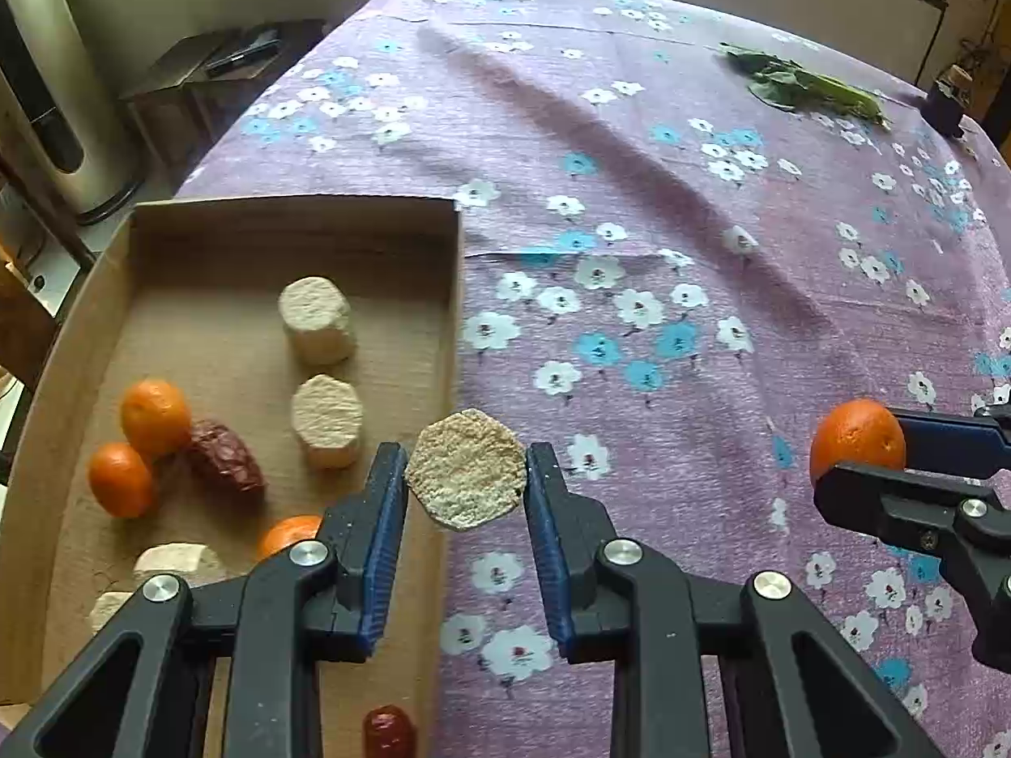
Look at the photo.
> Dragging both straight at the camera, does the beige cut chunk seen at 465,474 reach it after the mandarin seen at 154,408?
No
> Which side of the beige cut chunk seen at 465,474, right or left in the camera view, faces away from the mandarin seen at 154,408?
Right
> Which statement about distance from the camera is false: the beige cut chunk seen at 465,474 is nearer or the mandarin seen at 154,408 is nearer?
The mandarin is nearer
